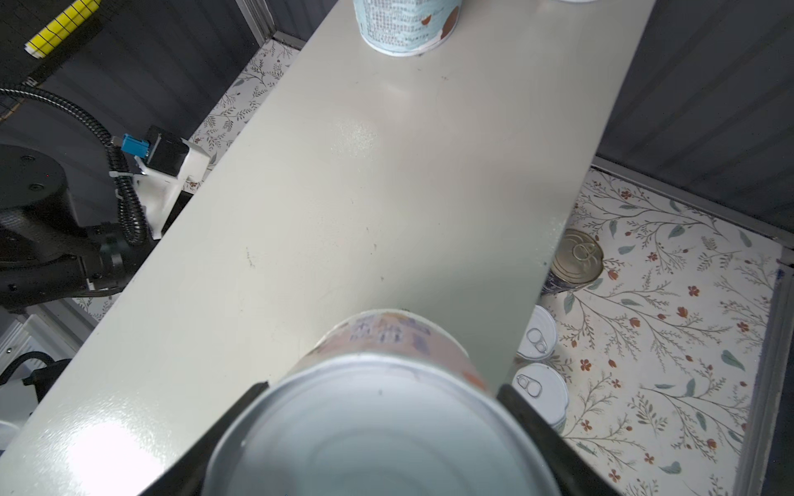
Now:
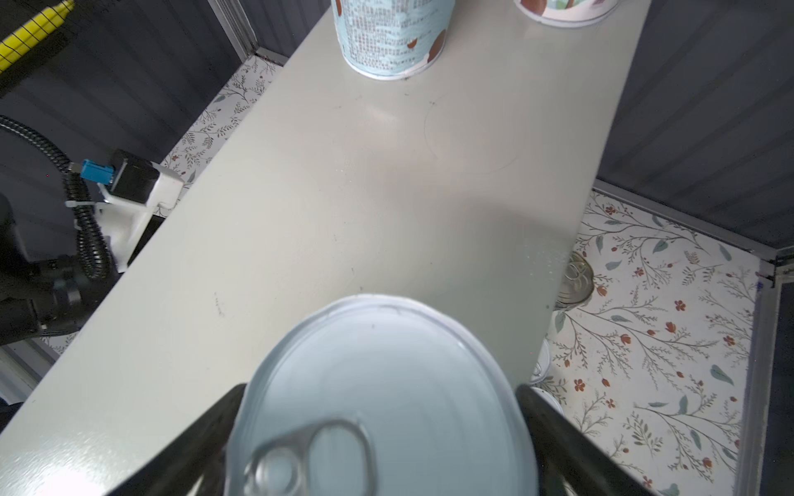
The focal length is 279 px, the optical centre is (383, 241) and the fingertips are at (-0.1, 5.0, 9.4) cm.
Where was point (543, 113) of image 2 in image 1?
[549, 87]
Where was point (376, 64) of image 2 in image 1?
[392, 41]
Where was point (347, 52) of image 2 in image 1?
[364, 30]
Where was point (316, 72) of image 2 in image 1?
[334, 51]
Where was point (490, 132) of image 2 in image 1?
[498, 105]
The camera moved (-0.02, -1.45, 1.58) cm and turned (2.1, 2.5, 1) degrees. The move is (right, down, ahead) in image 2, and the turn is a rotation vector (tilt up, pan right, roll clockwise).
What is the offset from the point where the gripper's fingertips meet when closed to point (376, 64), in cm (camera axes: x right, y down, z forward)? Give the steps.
In image 1: (392, 41)
Lens distortion: small
Without the rotation = (392, 41) rotated by (-2.1, -2.5, -1) degrees = (376, 56)
Parallax in y = 56 - 64 = -8 px, too small to triangulate
Estimated depth ~ 17.8 cm
Right of the camera ~ -0.4 cm
Down from the camera ~ -10.6 cm
From the fingertips = (right, down, depth) - fingertips = (-0.4, -10.6, 17.8) - (-0.1, 5.0, 9.4) = (-0.3, -15.6, 8.4) cm
If I closed now, would that point be between the fingertips? no
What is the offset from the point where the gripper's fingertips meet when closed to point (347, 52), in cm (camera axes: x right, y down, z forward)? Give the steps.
In image 1: (364, 30)
Lens distortion: small
Without the rotation = (364, 30) rotated by (-2.1, -2.5, -1) degrees = (349, 45)
Parallax in y = 45 - 52 = -7 px, too small to triangulate
Estimated depth ~ 18.5 cm
Right of the camera ~ -2.4 cm
Down from the camera ~ -11.8 cm
From the fingertips = (right, down, depth) - fingertips = (-2.4, -11.8, 18.5) - (-0.1, 5.0, 9.4) = (-2.3, -16.8, 9.1) cm
If I closed now, would that point be between the fingertips? no
